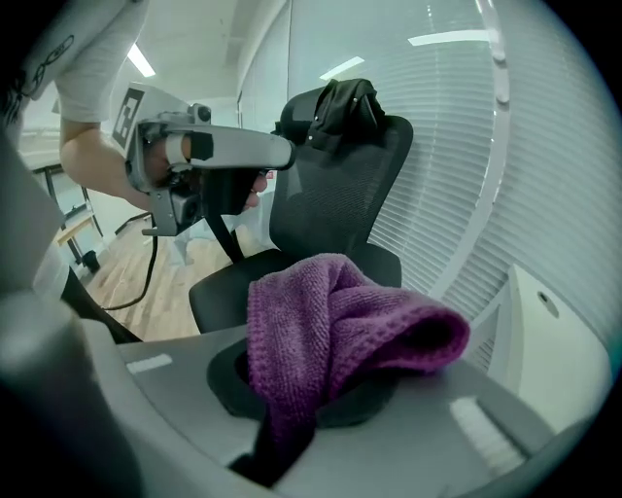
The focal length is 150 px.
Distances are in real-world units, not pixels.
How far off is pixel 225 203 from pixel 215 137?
0.072 metres

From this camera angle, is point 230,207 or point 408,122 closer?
point 230,207

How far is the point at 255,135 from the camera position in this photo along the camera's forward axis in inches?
3.35

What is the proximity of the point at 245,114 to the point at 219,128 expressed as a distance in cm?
276.2

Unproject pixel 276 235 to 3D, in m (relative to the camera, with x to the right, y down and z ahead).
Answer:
(-0.152, -0.039, 0.677)

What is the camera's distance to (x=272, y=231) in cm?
67.9

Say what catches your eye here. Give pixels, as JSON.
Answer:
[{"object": "cloth", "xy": [330, 321]}, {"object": "dark garment", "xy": [340, 102]}]

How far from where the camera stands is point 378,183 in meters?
0.375

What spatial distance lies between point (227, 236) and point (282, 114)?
1.718 feet

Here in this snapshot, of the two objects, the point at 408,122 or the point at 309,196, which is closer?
the point at 408,122

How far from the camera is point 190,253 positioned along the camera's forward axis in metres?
1.421

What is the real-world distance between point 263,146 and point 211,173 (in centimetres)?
6.1

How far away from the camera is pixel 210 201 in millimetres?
132

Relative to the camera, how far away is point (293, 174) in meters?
0.552

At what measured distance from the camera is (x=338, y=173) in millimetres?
440

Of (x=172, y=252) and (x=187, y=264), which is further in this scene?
(x=187, y=264)

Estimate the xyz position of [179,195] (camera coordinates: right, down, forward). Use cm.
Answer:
(-12.5, -4.7, 11.0)

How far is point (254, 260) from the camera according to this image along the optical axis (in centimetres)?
64.8
